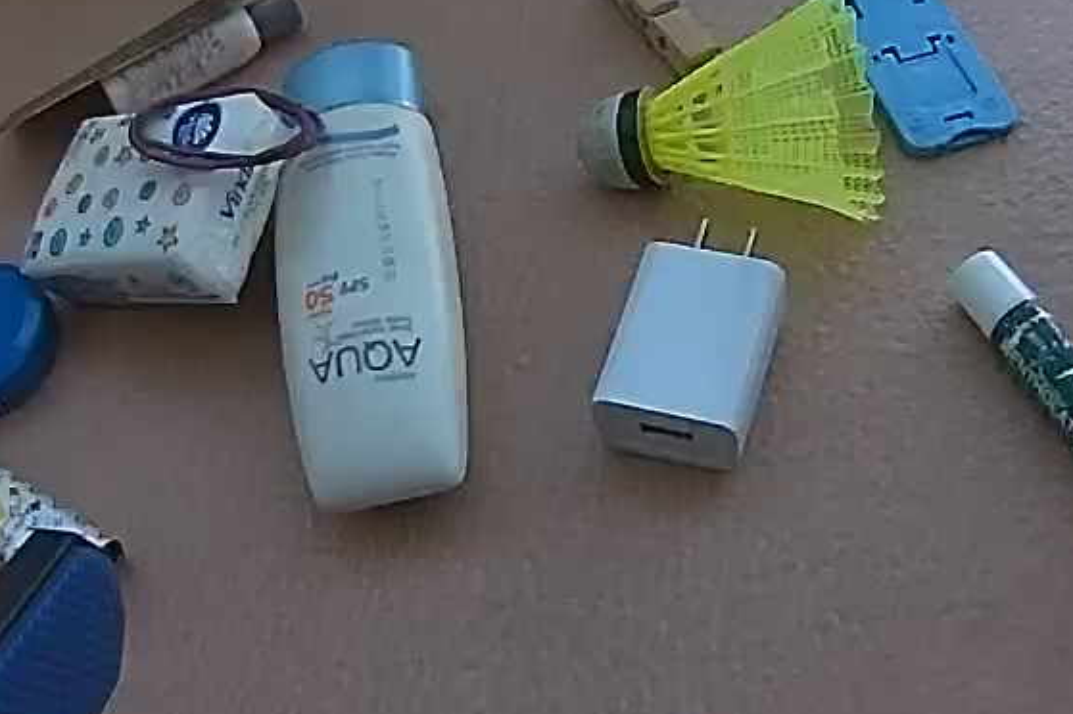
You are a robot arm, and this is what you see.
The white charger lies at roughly 268 mm from the camera.
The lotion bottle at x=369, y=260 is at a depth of 287 mm.
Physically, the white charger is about 51 mm in length.
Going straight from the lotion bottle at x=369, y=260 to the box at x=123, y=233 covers 69 mm.
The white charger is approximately 36 mm in width.
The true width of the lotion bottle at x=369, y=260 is 45 mm.
